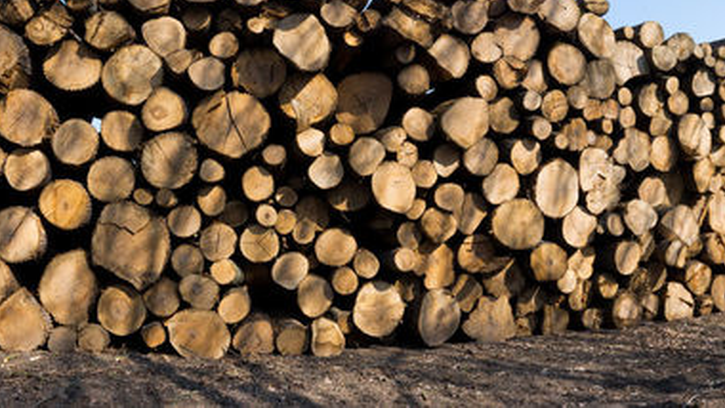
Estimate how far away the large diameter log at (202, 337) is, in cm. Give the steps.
Edge pixels: (167, 334), (230, 334)
Real size ~ 30.3 cm
Apparent size = 230 - 167 = 63 px
Focal length ~ 750 px
Distance = focal length * real size / apparent size = 750 * 30.3 / 63 = 360.7 cm
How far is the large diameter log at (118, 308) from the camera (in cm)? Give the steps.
Edge pixels: (95, 310), (146, 310)
Real size ~ 24.2 cm
Apparent size = 146 - 95 = 51 px
Distance = focal length * real size / apparent size = 750 * 24.2 / 51 = 355.9 cm
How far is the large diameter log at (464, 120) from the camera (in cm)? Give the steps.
Edge pixels: (464, 97), (464, 149)
Real size ~ 27.2 cm
Apparent size = 149 - 97 = 52 px
Distance = focal length * real size / apparent size = 750 * 27.2 / 52 = 392.3 cm
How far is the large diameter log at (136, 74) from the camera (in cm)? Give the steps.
Edge pixels: (101, 74), (165, 74)
Real size ~ 29.5 cm
Apparent size = 165 - 101 = 64 px
Distance = focal length * real size / apparent size = 750 * 29.5 / 64 = 345.7 cm
